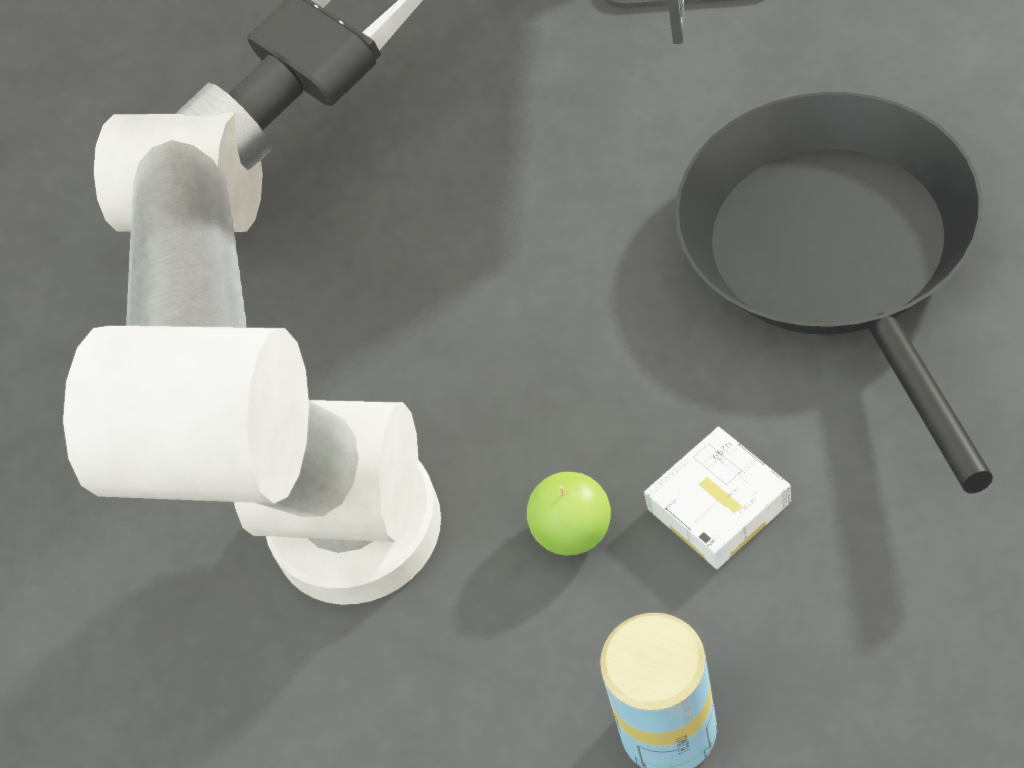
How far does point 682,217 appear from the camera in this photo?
1.320 meters

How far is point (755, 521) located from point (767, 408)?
0.364 feet

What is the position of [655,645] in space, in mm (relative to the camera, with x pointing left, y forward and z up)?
(-90, 1030, -165)

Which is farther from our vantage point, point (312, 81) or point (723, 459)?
point (312, 81)

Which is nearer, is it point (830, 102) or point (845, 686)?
point (845, 686)

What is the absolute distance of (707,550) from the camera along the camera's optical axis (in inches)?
46.22

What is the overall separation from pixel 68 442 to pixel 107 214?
486 millimetres

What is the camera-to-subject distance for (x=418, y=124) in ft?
4.865

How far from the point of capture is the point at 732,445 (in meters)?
1.211

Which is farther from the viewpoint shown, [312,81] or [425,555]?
[312,81]

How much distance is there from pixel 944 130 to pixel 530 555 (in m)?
0.483

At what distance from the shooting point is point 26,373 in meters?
1.398

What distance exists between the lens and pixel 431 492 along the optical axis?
48.28 inches

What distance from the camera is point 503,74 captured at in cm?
150.0

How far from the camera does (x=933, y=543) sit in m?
1.170

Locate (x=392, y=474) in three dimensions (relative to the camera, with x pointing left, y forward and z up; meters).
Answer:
(0.084, 1.153, -0.064)

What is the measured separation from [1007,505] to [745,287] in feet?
0.901

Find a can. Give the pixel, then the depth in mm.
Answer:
(660, 691), 1012 mm
